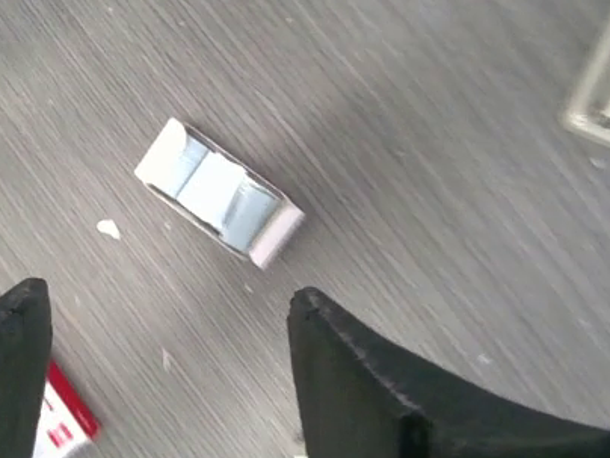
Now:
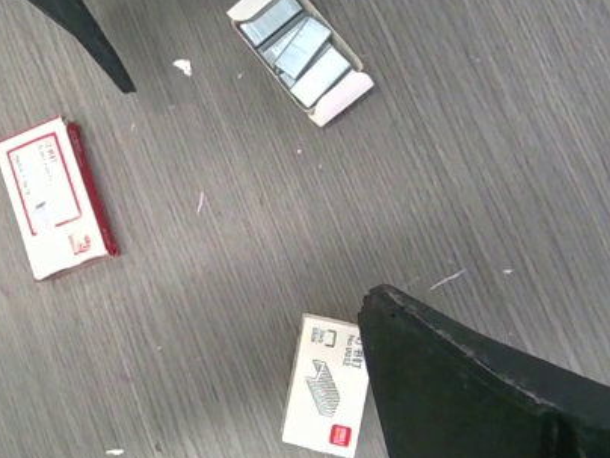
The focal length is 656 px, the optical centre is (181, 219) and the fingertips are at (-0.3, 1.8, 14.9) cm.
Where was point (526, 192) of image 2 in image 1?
[483, 278]
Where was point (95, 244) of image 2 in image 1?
[74, 431]
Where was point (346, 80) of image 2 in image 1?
[275, 214]
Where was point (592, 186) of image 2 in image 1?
[547, 257]
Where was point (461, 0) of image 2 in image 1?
[370, 96]
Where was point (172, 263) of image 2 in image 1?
[156, 424]
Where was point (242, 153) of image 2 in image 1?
[192, 303]
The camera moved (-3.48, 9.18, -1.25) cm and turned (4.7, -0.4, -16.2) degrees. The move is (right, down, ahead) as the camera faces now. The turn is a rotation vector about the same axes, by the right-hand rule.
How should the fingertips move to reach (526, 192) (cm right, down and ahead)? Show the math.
Match in image 1: (483, 278)
Lens distortion: small
With the camera's turn undone = (483, 278) rotated by (-4.7, 0.4, 16.2) degrees = (457, 417)
Shift in y = 417 - 192 = 225 px
Pixels from centre = 417 - 219 = 198 px
Depth = (focal length · move down - pixels from centre · move ahead) / shift = (656 · 9.18 - 198 · (-1.25)) / 225 = (6022.08 - (-247.5)) / 225 = 6269.58 / 225 = 27.9 cm
Right of the camera = (x - centre x) · depth / focal length = (526 - 181) · 27.9 / 656 = 14.7 cm
Down from the camera = (y - centre y) · depth / focal length = (192 - 219) · 27.9 / 656 = -1.1 cm
From the fingertips = (right, down, depth) - fingertips = (14.7, -1.1, 27.9) - (-0.3, 1.8, 14.9) = (15.0, -2.9, 13.0) cm
Between the fingers? no
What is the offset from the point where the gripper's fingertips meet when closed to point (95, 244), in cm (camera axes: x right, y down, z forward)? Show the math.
Match in image 1: (74, 431)
Lens distortion: small
With the camera's turn undone = (74, 431) rotated by (-4.7, 0.4, 16.2) degrees = (12, 452)
Shift in y = 452 - 244 = 208 px
Pixels from centre = 452 - 219 = 233 px
Depth = (focal length · move down - pixels from centre · move ahead) / shift = (656 · 9.18 - 233 · (-1.25)) / 208 = (6022.08 - (-291.25)) / 208 = 6313.33 / 208 = 30.4 cm
Right of the camera = (x - centre x) · depth / focal length = (95 - 181) · 30.4 / 656 = -4.0 cm
Down from the camera = (y - centre y) · depth / focal length = (244 - 219) · 30.4 / 656 = 1.2 cm
From the fingertips = (right, down, depth) - fingertips = (-4.0, 1.2, 30.4) - (-0.3, 1.8, 14.9) = (-3.7, -0.6, 15.5) cm
Between the fingers? no
